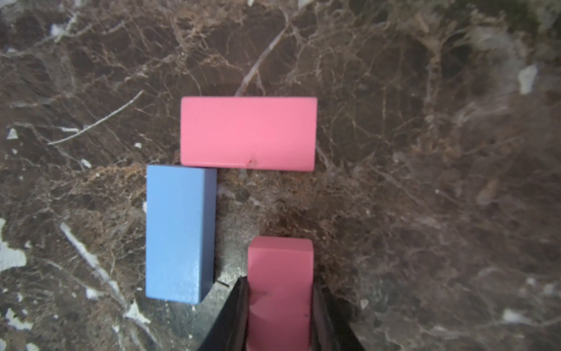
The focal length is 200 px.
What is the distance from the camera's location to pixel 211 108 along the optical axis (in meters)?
0.086

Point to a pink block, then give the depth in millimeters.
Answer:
(248, 134), 85 millimeters

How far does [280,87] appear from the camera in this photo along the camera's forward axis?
97 millimetres

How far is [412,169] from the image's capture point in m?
0.093

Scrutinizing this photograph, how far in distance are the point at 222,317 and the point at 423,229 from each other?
95 mm

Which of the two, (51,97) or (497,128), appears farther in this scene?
(51,97)

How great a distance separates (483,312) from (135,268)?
0.181 metres

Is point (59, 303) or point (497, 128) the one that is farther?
point (59, 303)

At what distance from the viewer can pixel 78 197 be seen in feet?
0.374

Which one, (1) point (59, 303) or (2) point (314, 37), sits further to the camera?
(1) point (59, 303)

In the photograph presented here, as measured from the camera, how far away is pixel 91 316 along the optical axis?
0.118m

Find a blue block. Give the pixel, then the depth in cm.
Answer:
(177, 234), 9.2 cm

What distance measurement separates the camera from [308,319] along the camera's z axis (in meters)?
0.085

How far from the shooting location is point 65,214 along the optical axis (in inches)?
4.55

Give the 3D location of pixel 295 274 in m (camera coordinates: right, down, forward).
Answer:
(0.008, 0.039, 0.084)

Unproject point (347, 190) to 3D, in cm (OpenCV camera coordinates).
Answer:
(3.4, 0.7, 9.7)

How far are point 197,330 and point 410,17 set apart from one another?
0.183 metres

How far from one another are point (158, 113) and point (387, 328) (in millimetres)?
157

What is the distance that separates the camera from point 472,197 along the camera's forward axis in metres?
0.091
